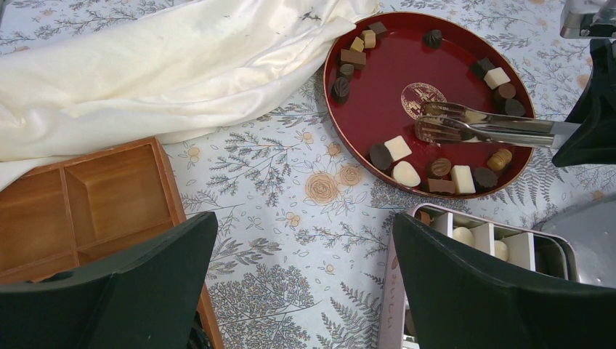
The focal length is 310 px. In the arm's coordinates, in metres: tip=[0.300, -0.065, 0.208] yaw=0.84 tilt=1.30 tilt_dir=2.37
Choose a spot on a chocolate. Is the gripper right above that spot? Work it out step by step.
Chocolate: at (381, 159)
Where the gripper would land: (283, 273)
Offset right in the picture ≈ 0.112 m
Offset up in the picture ≈ 0.130 m
Picture right, in the arm's axes = (cos(yaw), sin(yaw)) = (cos(0.84), sin(0.84)) = (0.667, 0.745)
Picture up, in the arm's axes = (-sin(yaw), cos(yaw)) = (-0.745, 0.667)
Move = offset right · picture right + offset up · picture up = 0.112 · (0.667, 0.745) + 0.130 · (-0.745, 0.667) = (-0.022, 0.170) m
Target = tip + move = (0.300, -0.065) + (-0.022, 0.170) = (0.278, 0.105) m
Distance to move = √((-0.022)² + 0.170²) = 0.171 m
Lined up (within 0.02 m)? 0.171 ≥ 0.02, so no
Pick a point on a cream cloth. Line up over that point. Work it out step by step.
Cream cloth: at (184, 72)
Where the gripper would land: (283, 273)
Offset right in the picture ≈ -0.127 m
Offset up in the picture ≈ 0.223 m
Picture right, in the arm's axes = (cos(yaw), sin(yaw)) = (cos(0.84), sin(0.84)) = (0.667, 0.745)
Picture up, in the arm's axes = (-sin(yaw), cos(yaw)) = (-0.745, 0.667)
Move = offset right · picture right + offset up · picture up = -0.127 · (0.667, 0.745) + 0.223 · (-0.745, 0.667) = (-0.251, 0.054) m
Target = tip + move = (0.300, -0.065) + (-0.251, 0.054) = (0.049, -0.011) m
Distance to move = √((-0.251)² + 0.054²) = 0.257 m
Lined up before moving (within 0.02 m)? 0.257 ≥ 0.02, so no
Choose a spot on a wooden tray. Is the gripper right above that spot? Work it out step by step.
Wooden tray: at (95, 203)
Where the gripper would land: (283, 273)
Offset right in the picture ≈ -0.200 m
Offset up in the picture ≈ 0.066 m
Picture right, in the arm's axes = (cos(yaw), sin(yaw)) = (cos(0.84), sin(0.84)) = (0.667, 0.745)
Picture up, in the arm's axes = (-sin(yaw), cos(yaw)) = (-0.745, 0.667)
Move = offset right · picture right + offset up · picture up = -0.200 · (0.667, 0.745) + 0.066 · (-0.745, 0.667) = (-0.183, -0.105) m
Target = tip + move = (0.300, -0.065) + (-0.183, -0.105) = (0.117, -0.170) m
Distance to move = √((-0.183)² + (-0.105)²) = 0.211 m
Lined up (within 0.02 m)? 0.211 ≥ 0.02, so no
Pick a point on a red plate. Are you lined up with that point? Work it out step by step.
Red plate: at (411, 72)
Where the gripper would land: (283, 273)
Offset right in the picture ≈ 0.177 m
Offset up in the picture ≈ 0.285 m
Picture right, in the arm's axes = (cos(yaw), sin(yaw)) = (cos(0.84), sin(0.84)) = (0.667, 0.745)
Picture up, in the arm's axes = (-sin(yaw), cos(yaw)) = (-0.745, 0.667)
Move = offset right · picture right + offset up · picture up = 0.177 · (0.667, 0.745) + 0.285 · (-0.745, 0.667) = (-0.094, 0.322) m
Target = tip + move = (0.300, -0.065) + (-0.094, 0.322) = (0.206, 0.257) m
Distance to move = √((-0.094)² + 0.322²) = 0.335 m
Lined up (within 0.02 m)? 0.335 ≥ 0.02, so no
